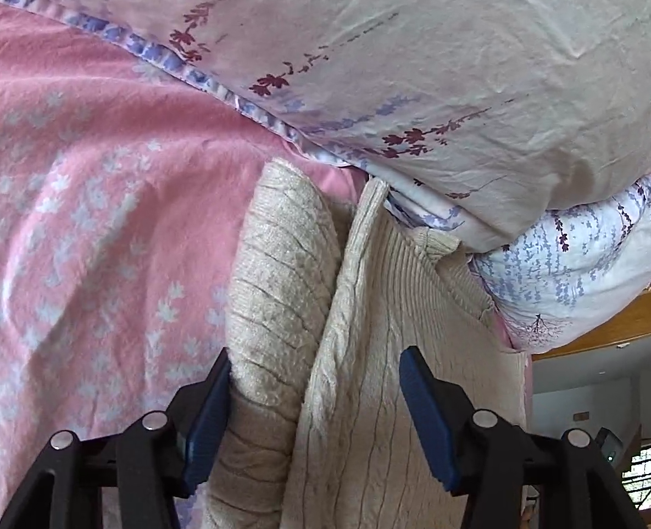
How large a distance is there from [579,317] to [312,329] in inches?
17.94

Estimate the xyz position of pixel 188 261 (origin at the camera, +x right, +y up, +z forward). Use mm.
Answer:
(-52, 1, 120)

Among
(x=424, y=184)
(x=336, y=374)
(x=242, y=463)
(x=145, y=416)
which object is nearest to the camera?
(x=145, y=416)

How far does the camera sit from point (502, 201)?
0.190m

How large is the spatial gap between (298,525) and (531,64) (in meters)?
0.188

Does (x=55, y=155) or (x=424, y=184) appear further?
(x=424, y=184)

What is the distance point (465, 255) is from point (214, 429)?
0.260m

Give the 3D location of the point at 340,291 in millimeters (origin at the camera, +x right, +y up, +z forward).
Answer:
(6, -11, 139)

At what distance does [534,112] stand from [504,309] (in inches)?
13.52

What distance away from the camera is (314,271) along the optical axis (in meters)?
0.132

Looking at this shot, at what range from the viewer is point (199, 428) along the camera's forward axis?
7.3cm

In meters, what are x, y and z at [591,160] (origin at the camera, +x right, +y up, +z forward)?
(0.155, 0.062, 0.144)

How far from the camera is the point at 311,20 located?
0.084 metres

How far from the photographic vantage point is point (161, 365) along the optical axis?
101 mm

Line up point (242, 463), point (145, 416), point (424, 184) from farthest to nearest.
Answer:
1. point (424, 184)
2. point (242, 463)
3. point (145, 416)

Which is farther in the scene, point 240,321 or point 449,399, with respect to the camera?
point 240,321

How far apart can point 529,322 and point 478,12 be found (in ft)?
1.427

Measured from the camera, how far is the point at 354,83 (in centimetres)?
11.1

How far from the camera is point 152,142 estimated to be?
0.115 metres

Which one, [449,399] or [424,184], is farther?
[424,184]

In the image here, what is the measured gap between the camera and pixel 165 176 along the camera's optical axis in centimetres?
11.7

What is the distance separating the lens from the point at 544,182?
0.166 metres

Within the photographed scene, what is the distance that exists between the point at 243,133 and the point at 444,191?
0.116m
